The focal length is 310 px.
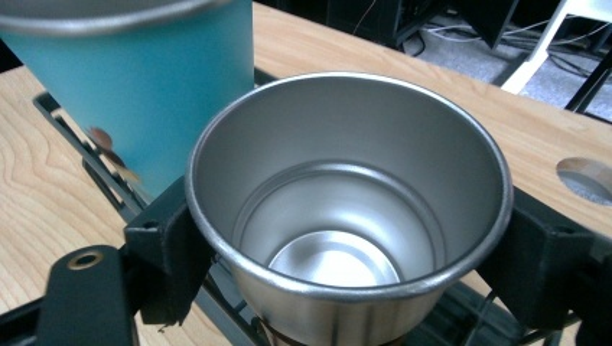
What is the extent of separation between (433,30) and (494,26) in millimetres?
456

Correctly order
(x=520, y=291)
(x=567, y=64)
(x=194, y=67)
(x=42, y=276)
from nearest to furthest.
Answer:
(x=520, y=291)
(x=194, y=67)
(x=42, y=276)
(x=567, y=64)

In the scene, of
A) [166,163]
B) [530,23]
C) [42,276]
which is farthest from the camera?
[530,23]

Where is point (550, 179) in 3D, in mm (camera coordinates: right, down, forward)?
(191, 5, 242)

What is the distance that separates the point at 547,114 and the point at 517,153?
2.92 inches

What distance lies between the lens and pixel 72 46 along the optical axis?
7.6cm

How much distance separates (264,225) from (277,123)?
0.04 m

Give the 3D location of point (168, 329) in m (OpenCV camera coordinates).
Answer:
(-0.077, 0.088, 0.175)

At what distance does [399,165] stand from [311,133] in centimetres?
3.1

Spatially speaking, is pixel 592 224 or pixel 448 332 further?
pixel 592 224

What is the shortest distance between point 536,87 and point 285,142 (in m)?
1.68

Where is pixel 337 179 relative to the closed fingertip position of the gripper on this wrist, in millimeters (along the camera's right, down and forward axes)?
(3, -4, 5)

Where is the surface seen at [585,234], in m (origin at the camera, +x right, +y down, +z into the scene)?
(0.055, 0.012, 0.061)

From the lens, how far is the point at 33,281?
0.20 m

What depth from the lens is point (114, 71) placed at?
8.3 cm

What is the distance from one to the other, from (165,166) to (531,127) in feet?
1.02

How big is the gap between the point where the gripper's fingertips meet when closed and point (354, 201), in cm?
1.3

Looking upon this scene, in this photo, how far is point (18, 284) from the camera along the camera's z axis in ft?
0.64

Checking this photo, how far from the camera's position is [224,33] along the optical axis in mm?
94

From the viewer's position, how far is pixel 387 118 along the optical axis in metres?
0.10

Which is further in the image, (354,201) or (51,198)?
(51,198)

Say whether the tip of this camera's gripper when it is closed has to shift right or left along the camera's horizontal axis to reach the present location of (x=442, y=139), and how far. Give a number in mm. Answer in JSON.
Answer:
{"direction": "right", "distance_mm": 30}

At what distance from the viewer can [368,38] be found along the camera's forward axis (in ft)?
4.77

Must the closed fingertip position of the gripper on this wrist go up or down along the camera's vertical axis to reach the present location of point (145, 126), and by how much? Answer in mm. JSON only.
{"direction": "up", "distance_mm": 22}

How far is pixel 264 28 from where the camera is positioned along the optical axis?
17.06 inches

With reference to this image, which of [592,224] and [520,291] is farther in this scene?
[592,224]

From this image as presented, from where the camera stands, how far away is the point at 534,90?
1361 millimetres
